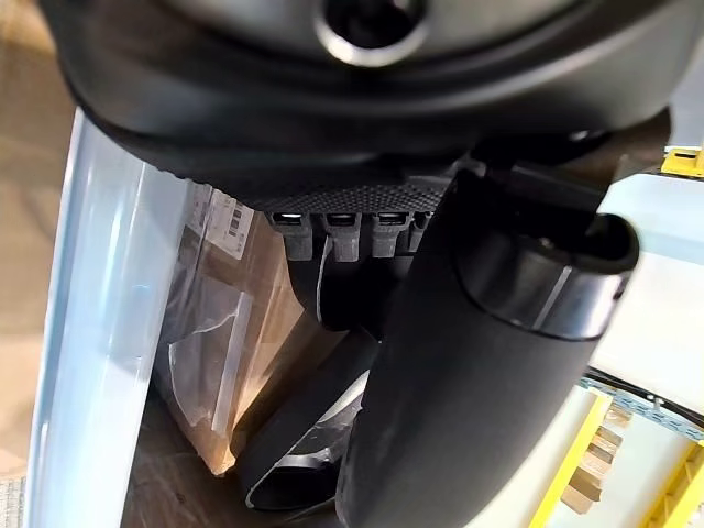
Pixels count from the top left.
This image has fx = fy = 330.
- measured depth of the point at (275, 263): 247 mm
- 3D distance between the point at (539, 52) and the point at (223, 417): 312 mm
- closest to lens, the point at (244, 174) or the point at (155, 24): The point at (155, 24)
